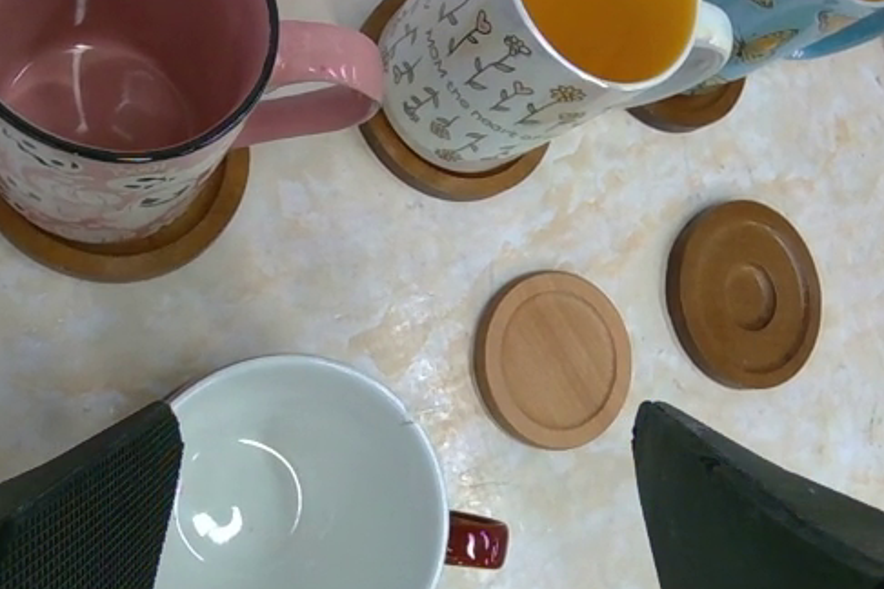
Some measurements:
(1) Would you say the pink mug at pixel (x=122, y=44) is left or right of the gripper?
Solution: left
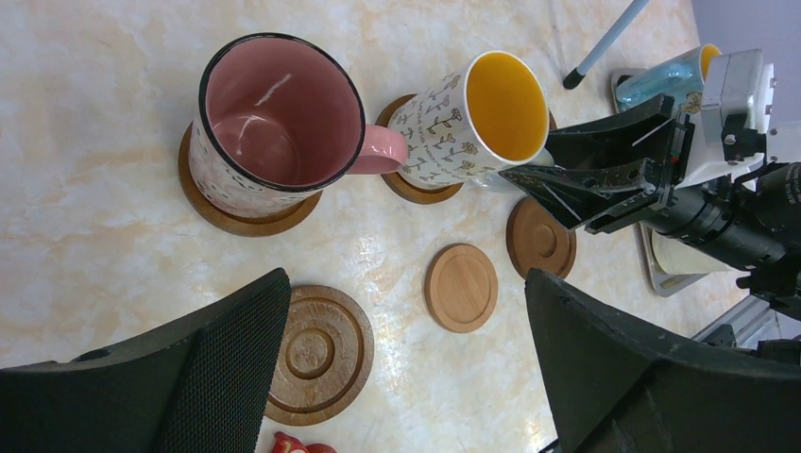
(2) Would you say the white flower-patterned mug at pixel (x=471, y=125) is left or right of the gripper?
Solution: right
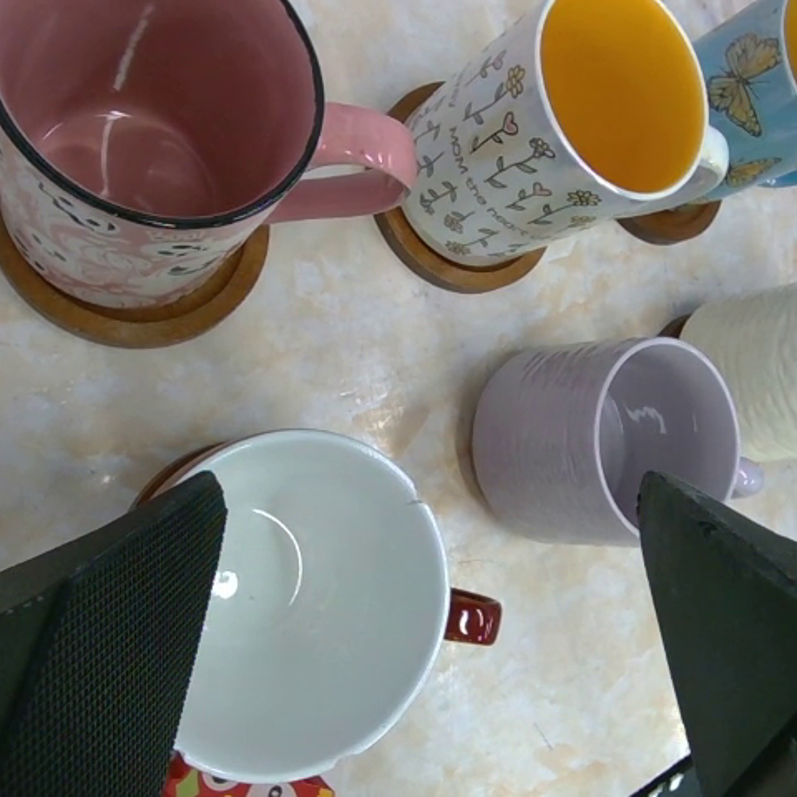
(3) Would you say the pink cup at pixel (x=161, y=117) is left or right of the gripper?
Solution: left
